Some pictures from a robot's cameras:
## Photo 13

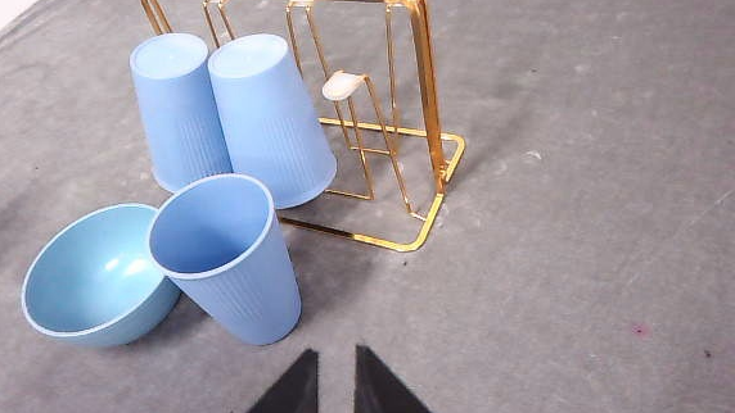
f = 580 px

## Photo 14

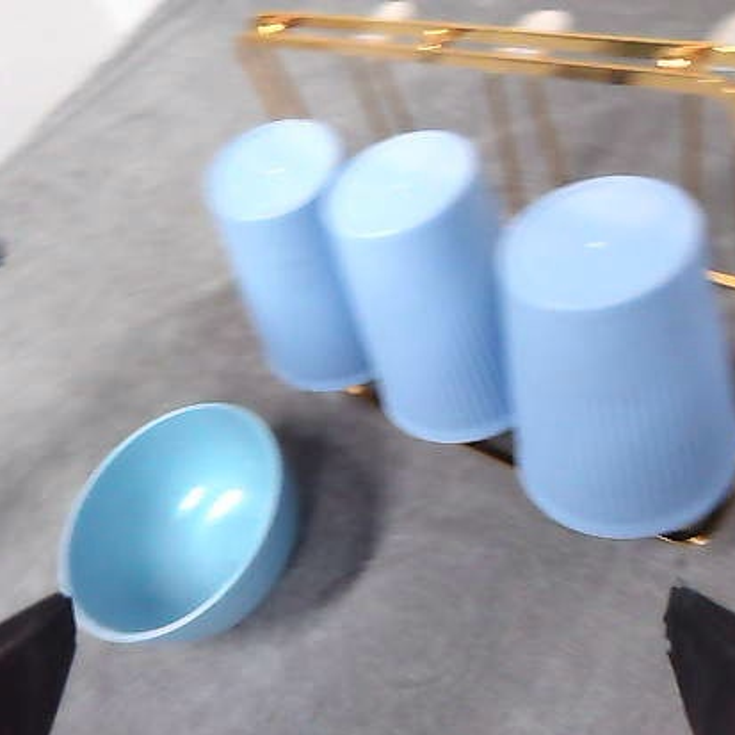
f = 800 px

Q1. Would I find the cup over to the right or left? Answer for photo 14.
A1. right

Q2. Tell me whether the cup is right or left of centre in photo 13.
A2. left

